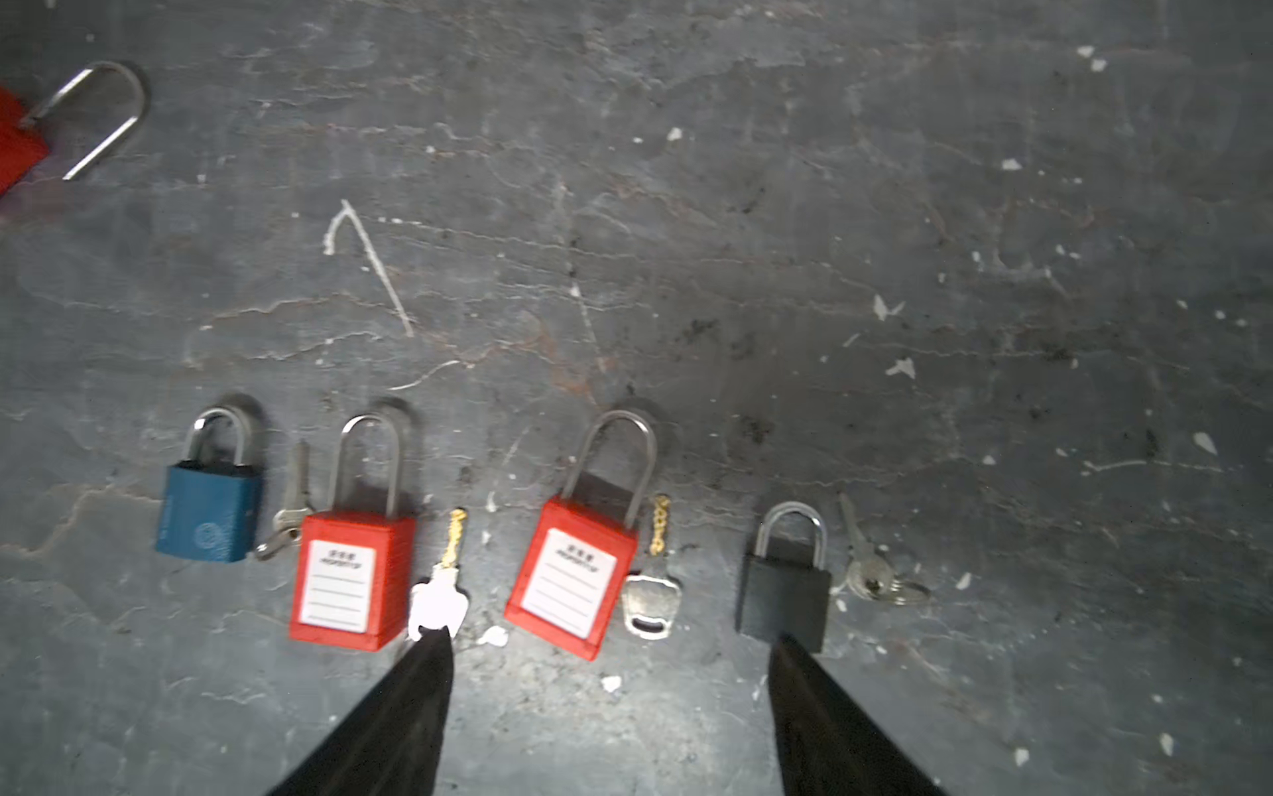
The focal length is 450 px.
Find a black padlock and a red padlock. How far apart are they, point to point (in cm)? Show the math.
Black padlock: pixel (784, 595), depth ≈ 17.0 cm
Red padlock: pixel (577, 565), depth ≈ 16.8 cm
Gap across the image ≈ 7.9 cm
Depth gap = 17.0 - 16.8 = 0.2 cm
Straight-line distance = √(gap across the image² + depth gap²) = √(7.9² + 0.2²) = 7.9 cm
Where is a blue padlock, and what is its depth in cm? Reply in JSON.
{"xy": [209, 493], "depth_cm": 19.1}
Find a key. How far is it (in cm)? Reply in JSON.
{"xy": [298, 476], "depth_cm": 20.2}
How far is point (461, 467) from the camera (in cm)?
19.6
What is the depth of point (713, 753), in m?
0.178
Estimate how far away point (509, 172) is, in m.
0.203
